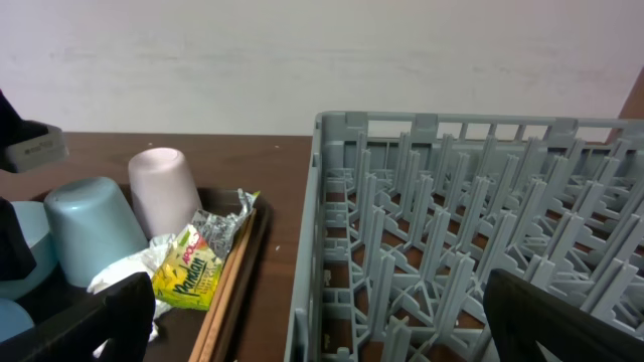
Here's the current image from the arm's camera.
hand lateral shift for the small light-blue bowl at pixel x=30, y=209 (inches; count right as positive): -11.6
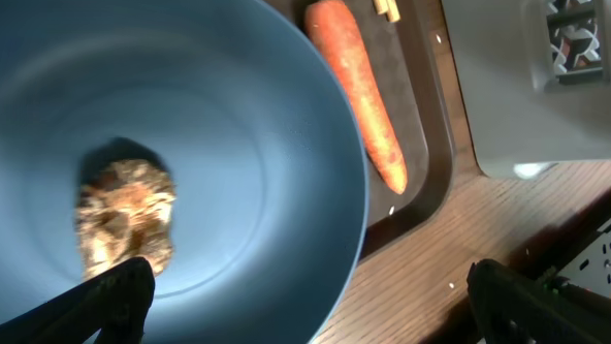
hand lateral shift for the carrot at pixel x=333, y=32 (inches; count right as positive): 0.5
